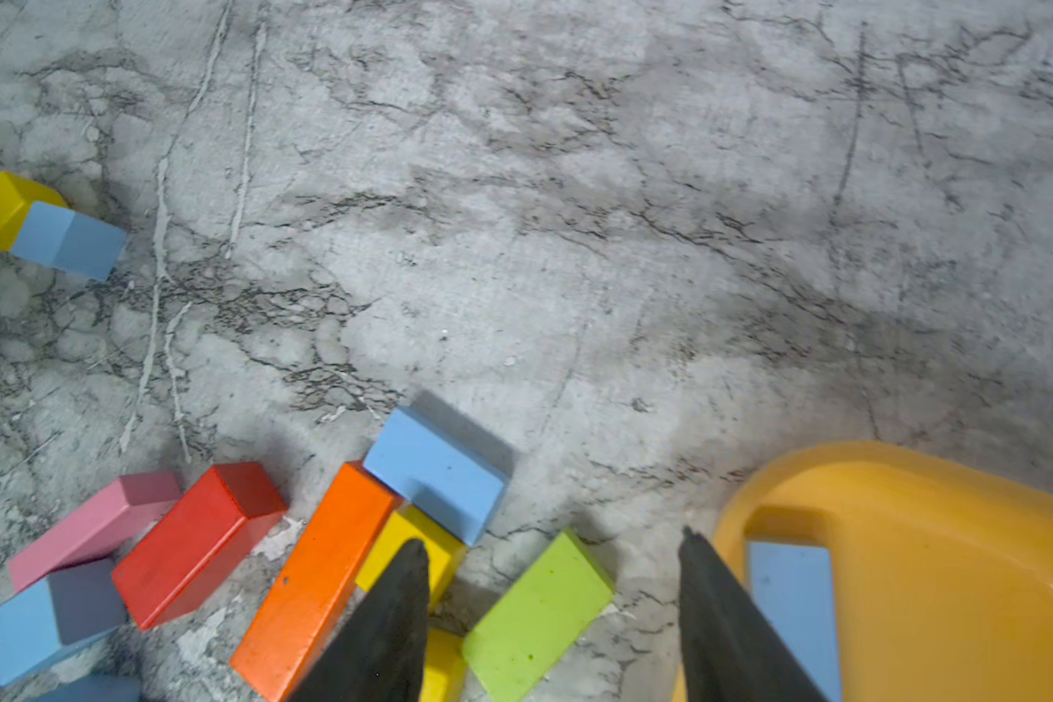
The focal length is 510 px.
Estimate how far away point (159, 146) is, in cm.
31.6
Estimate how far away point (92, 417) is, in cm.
27.4
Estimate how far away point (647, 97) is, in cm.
27.5
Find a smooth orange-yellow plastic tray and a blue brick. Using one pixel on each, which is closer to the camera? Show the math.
Smooth orange-yellow plastic tray: at (1036, 628), depth: about 18.8 cm
Blue brick: at (65, 612), depth: about 22.3 cm
Compare the depths: 18.8 < 22.3
Closer to the camera: smooth orange-yellow plastic tray
